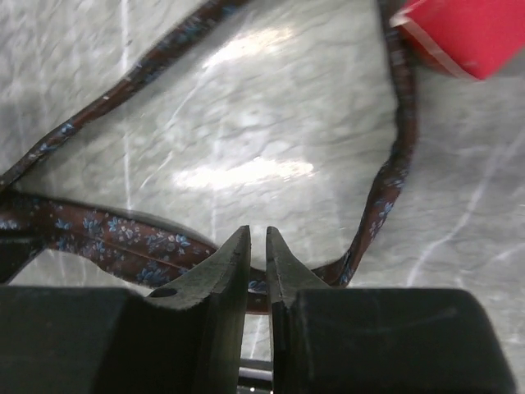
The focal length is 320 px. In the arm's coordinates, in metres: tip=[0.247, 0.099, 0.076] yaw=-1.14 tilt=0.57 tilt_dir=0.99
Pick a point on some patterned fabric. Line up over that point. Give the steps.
Patterned fabric: pixel (146, 252)
Spot straight below the gripper: (295, 185)
Gap right in the picture ~ -0.123 m
Gap up in the picture ~ -0.070 m
Picture right, in the arm's axes = (cos(yaw), sin(yaw)) = (cos(-1.14), sin(-1.14)) = (0.418, -0.909)
Picture up, in the arm's axes = (-sin(yaw), cos(yaw)) = (0.909, 0.418)
Move = gap right * picture right + gap up * picture up = -0.123 * (0.418, -0.909) + (-0.070) * (0.909, 0.418) = (-0.115, 0.083) m
Target = tip + move = (0.247, 0.099) + (-0.115, 0.083) = (0.132, 0.182) m
Length of the move = sqrt((-0.115)**2 + 0.083**2) = 0.142 m
Lined up before moving (within 0.02 m)? 0.142 >= 0.02, so no
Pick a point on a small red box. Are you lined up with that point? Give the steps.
Small red box: pixel (463, 37)
Spot straight below the gripper: (295, 185)
Gap right in the picture ~ 0.072 m
Gap up in the picture ~ 0.082 m
Picture right, in the arm's axes = (cos(yaw), sin(yaw)) = (cos(-1.14), sin(-1.14)) = (0.418, -0.909)
Picture up, in the arm's axes = (-sin(yaw), cos(yaw)) = (0.909, 0.418)
Move = gap right * picture right + gap up * picture up = 0.072 * (0.418, -0.909) + 0.082 * (0.909, 0.418) = (0.105, -0.031) m
Target = tip + move = (0.247, 0.099) + (0.105, -0.031) = (0.352, 0.068) m
Length of the move = sqrt(0.105**2 + (-0.031)**2) = 0.109 m
Lined up (within 0.02 m)? 0.109 >= 0.02, so no
